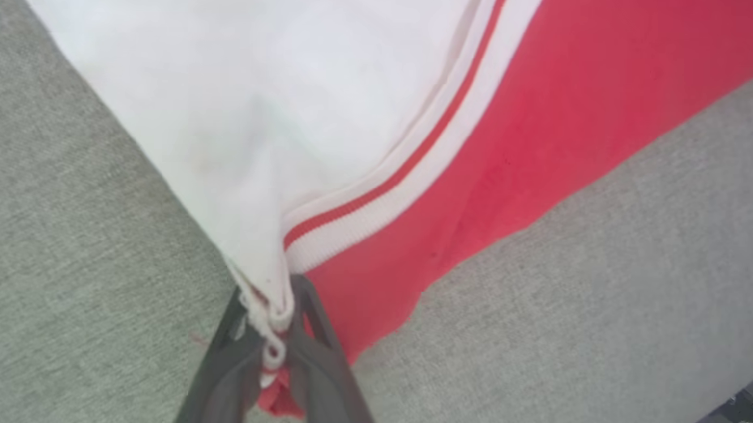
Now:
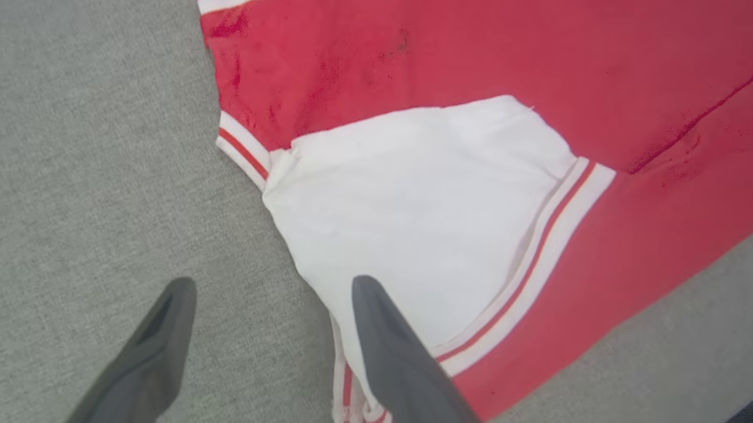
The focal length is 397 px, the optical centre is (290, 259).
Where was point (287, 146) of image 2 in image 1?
moved
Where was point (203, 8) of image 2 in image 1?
out of view
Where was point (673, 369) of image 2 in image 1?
[700, 381]
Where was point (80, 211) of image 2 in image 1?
out of view
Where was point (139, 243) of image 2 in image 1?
out of view
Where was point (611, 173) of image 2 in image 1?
moved
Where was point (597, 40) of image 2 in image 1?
out of view
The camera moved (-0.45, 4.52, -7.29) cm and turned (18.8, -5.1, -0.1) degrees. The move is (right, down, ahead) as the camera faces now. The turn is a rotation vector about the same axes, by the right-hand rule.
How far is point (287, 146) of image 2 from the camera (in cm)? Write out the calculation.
In image 1: it moved, so can't triangulate
Depth by eye ≈ 18.2 cm
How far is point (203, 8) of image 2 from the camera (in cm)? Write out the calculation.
In image 1: out of view, so can't triangulate
Depth by eye ≈ 20.0 cm
